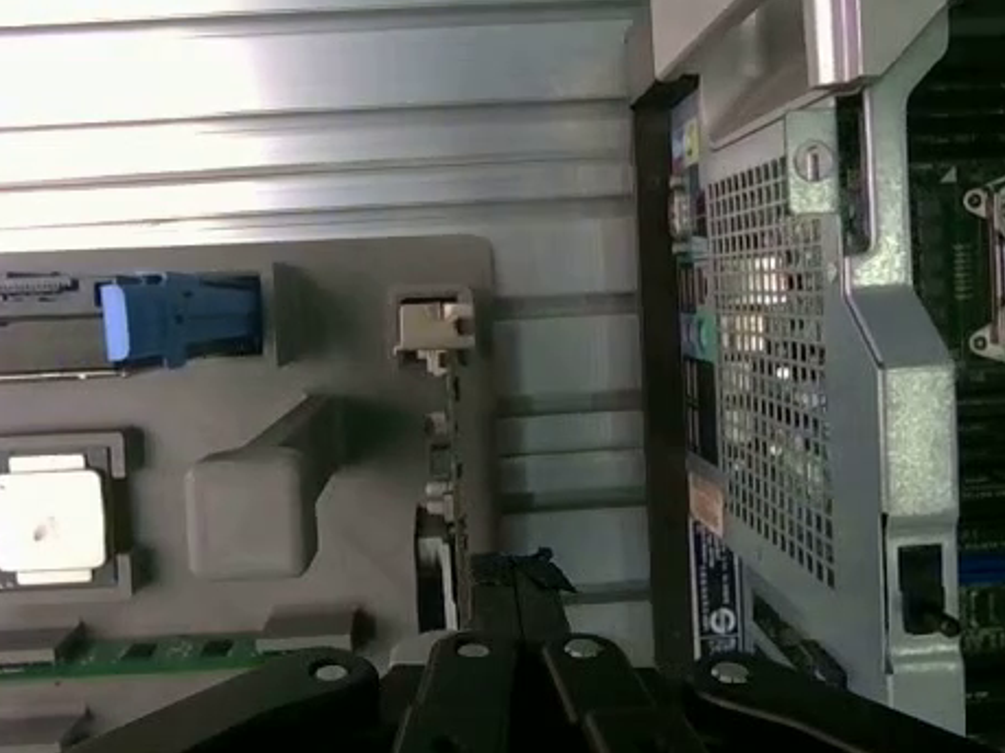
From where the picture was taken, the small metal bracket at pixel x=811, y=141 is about 197 millimetres away.
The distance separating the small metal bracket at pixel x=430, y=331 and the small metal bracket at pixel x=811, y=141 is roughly 103 millimetres.
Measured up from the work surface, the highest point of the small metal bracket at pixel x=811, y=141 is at 152 millimetres.
